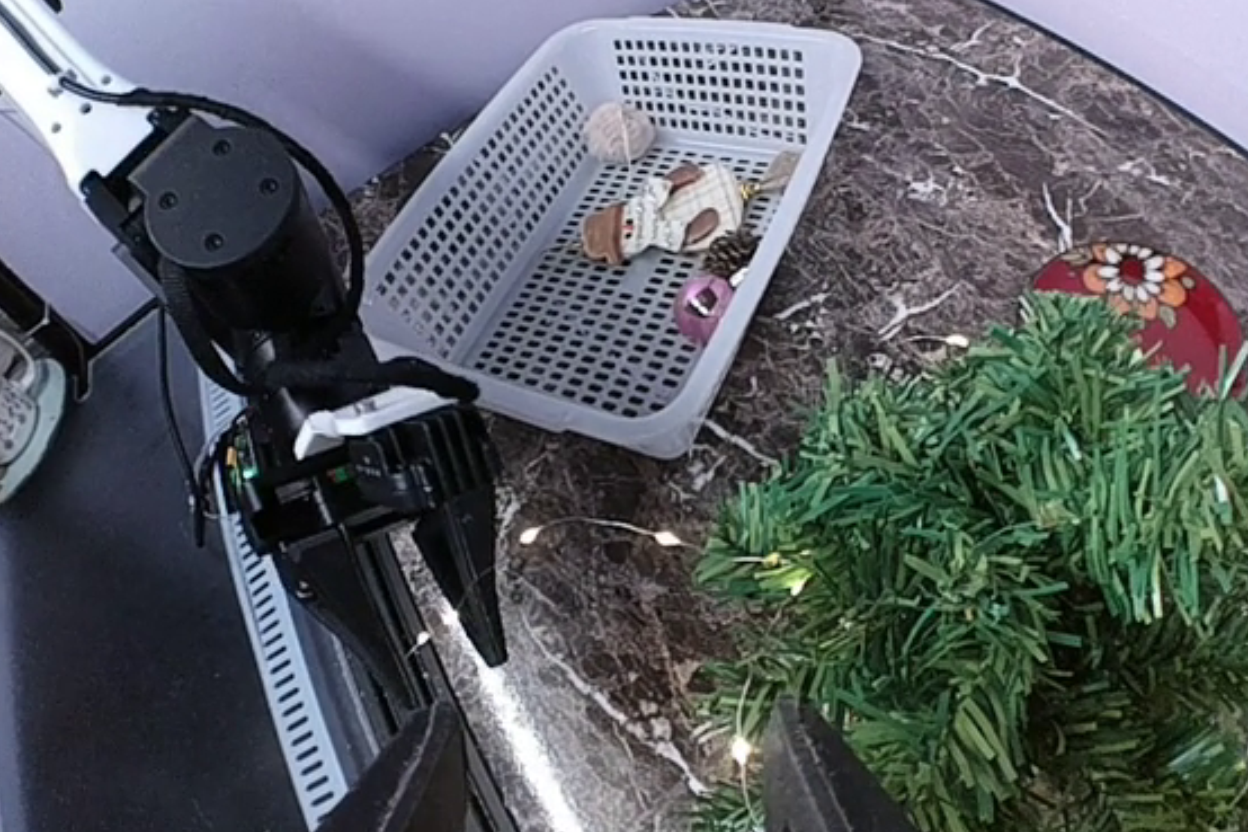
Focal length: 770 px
width of the beige pompom @ x=620, y=131: 57mm
